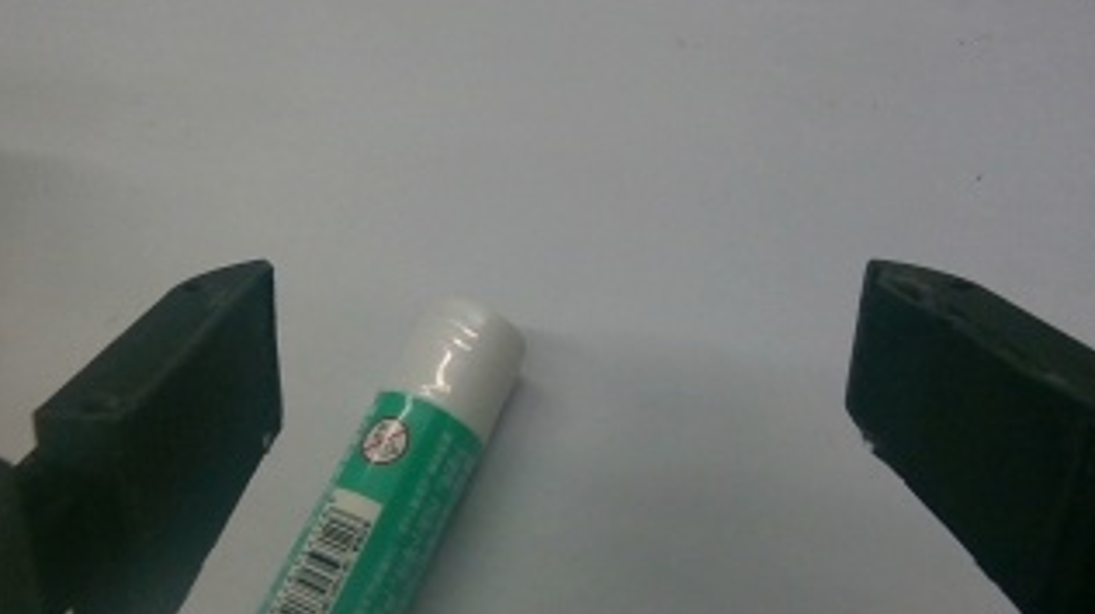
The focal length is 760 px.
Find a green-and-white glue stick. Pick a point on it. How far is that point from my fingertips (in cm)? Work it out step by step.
Where the fingertips would meet: at (553, 300), depth ≈ 11.2 cm
Green-and-white glue stick: at (393, 518), depth ≈ 14.1 cm
Forward = object depth - fingertip depth = 14.1 - 11.2 = 2.9 cm
Right of the fingertips ≈ -2.8 cm
Down from the fingertips ≈ 4.3 cm
Straight-line distance = √(forward² + right² + down²) = √(2.9² + (-2.8)² + 4.3²) = 5.9 cm
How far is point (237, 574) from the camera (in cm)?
15.9
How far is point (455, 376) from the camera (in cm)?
15.8
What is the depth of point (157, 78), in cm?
26.5
